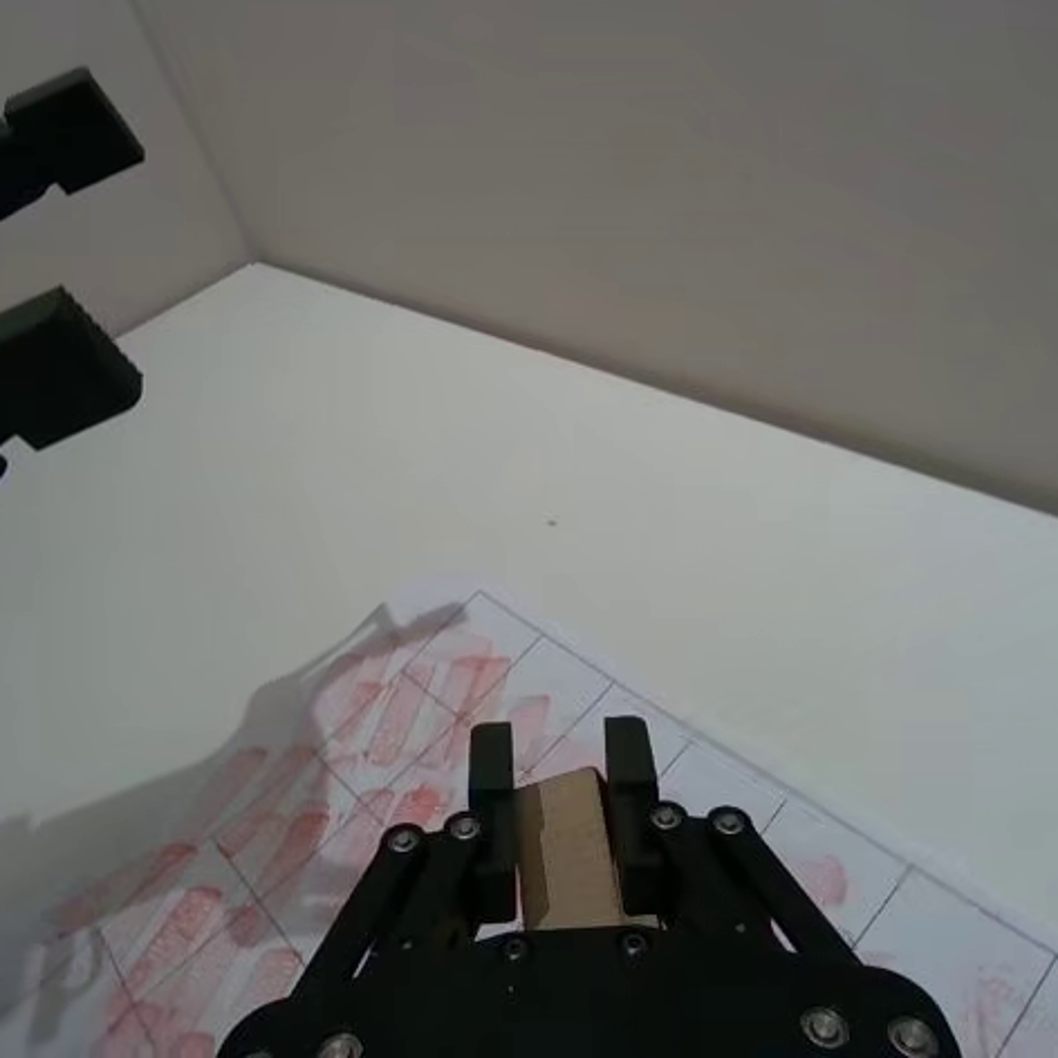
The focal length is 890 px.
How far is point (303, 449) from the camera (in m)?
0.414
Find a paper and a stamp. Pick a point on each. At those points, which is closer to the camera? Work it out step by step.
Paper: pixel (424, 700), depth ~ 28.3 cm
Stamp: pixel (570, 846), depth ~ 14.8 cm
Depths: 14.8 < 28.3
Closer: stamp
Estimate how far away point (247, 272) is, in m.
0.610
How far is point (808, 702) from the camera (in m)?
0.237
